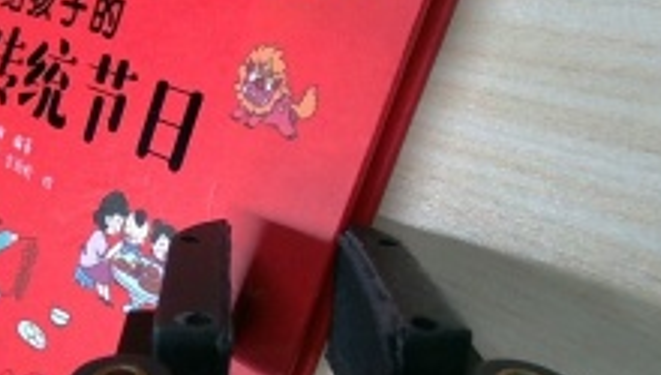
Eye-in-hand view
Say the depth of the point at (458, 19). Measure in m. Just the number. 0.101
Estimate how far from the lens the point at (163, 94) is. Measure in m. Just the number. 0.111
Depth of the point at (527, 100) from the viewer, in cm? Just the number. 10.3
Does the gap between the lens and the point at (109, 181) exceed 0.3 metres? Nope
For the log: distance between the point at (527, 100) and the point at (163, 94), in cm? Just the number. 5.8
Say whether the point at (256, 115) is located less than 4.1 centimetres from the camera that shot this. Nope
